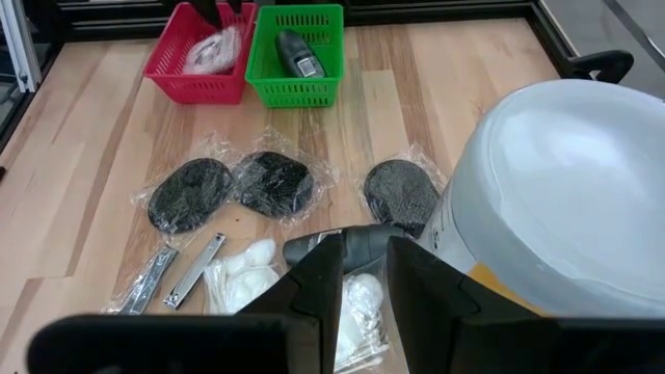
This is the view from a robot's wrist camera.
Query: Sweeping sideways from the photo's centre, which direction gets you to the dark round toiletry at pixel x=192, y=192 before you hit the edge, left or right?
Result: left
Query: Which side of the frame should the arm head for if it wants to touch the dark round toiletry: right or left?
Result: left
